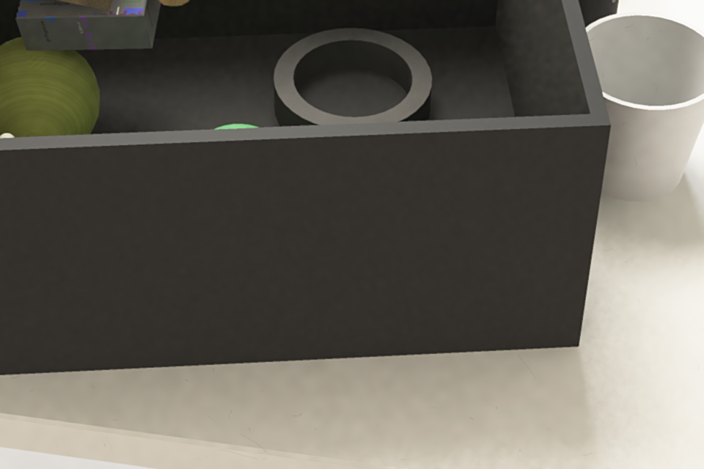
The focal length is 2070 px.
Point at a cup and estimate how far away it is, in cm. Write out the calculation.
Location: (648, 78)
Opposite edges: (643, 12), (660, 197)
Apparent size = √((660 - 643)² + (197 - 12)²) = 186 px
Actual size ≈ 11.4 cm
Depth = focal length × actual size / apparent size = 2070 × 11.4 / 186 = 126.9 cm
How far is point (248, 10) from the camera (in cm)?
136.7
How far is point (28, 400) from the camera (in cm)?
115.3
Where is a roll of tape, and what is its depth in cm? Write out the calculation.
Location: (353, 56)
Opposite edges: (273, 79), (431, 72)
Apparent size = √((431 - 273)² + (79 - 72)²) = 158 px
Actual size ≈ 10.1 cm
Depth = focal length × actual size / apparent size = 2070 × 10.1 / 158 = 132.3 cm
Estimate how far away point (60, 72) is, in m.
1.239
